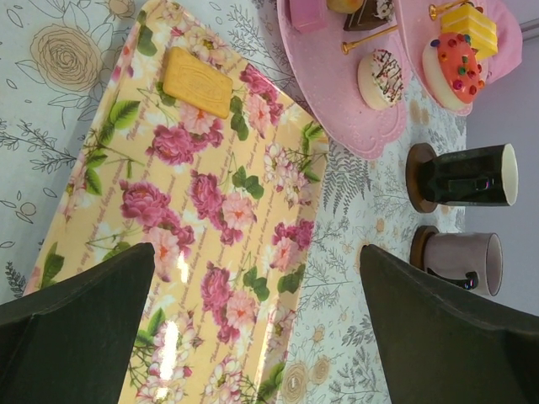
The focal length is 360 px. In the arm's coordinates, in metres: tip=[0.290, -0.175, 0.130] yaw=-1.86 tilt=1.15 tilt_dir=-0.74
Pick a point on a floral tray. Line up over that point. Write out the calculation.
Floral tray: pixel (193, 183)
Where the gripper would land: (130, 246)
Error right in the image ≈ 0.045 m
Error up in the image ≈ 0.046 m
Image right, in the arm's axes = (cos(yaw), sin(yaw)) = (cos(-1.86), sin(-1.86)) = (-0.285, -0.958)
Image up, in the arm's axes = (-sin(yaw), cos(yaw)) = (0.958, -0.285)
Move = error right × image right + error up × image up = 0.045 × (-0.285, -0.958) + 0.046 × (0.958, -0.285) = (0.031, -0.056) m
Target = tip + move = (0.290, -0.175) + (0.031, -0.056) = (0.321, -0.231) m
Length of the move = √(0.031² + (-0.056)²) = 0.064 m
Lined up before moving (within 0.02 m)? 0.064 ≥ 0.02, so no
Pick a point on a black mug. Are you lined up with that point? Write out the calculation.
Black mug: pixel (467, 177)
Where the gripper would land: (130, 246)
Error right in the image ≈ 0.418 m
Error up in the image ≈ 0.087 m
Image right, in the arm's axes = (cos(yaw), sin(yaw)) = (cos(-1.86), sin(-1.86)) = (-0.285, -0.958)
Image up, in the arm's axes = (-sin(yaw), cos(yaw)) = (0.958, -0.285)
Move = error right × image right + error up × image up = 0.418 × (-0.285, -0.958) + 0.087 × (0.958, -0.285) = (-0.036, -0.425) m
Target = tip + move = (0.290, -0.175) + (-0.036, -0.425) = (0.254, -0.600) m
Length of the move = √((-0.036)² + (-0.425)²) = 0.427 m
Lined up (within 0.02 m)? 0.427 ≥ 0.02, so no
